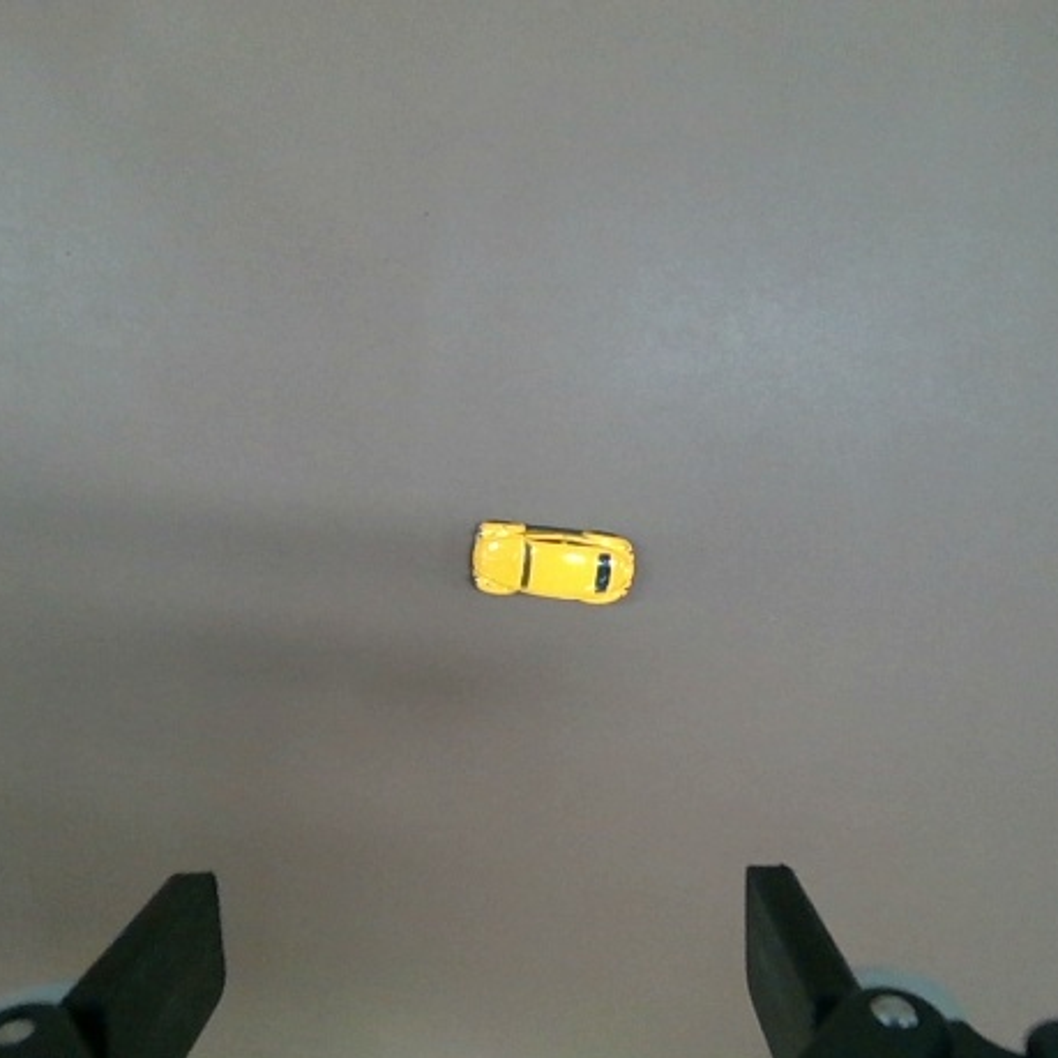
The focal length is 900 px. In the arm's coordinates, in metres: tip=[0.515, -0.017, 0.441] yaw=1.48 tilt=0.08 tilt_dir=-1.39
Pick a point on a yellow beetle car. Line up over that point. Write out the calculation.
Yellow beetle car: at (588, 565)
Going straight down, the gripper lands at: (568, 563)
Gap right in the image ≈ 0.012 m
Gap up in the image ≈ -0.002 m
Image right, in the arm's axes = (cos(yaw), sin(yaw)) = (cos(1.48), sin(1.48)) = (0.091, 0.996)
Image up, in the arm's axes = (-sin(yaw), cos(yaw)) = (-0.996, 0.091)
Move = gap right * image right + gap up * image up = 0.012 * (0.091, 0.996) + (-0.002) * (-0.996, 0.091) = (0.003, 0.012) m
Goal = tip + move = (0.515, -0.017) + (0.003, 0.012) = (0.518, -0.005) m
Length of the move = sqrt(0.003^2 + 0.012^2) = 0.012 m
Lined up to begin with (within 0.02 m)? 0.012 < 0.02, so yes
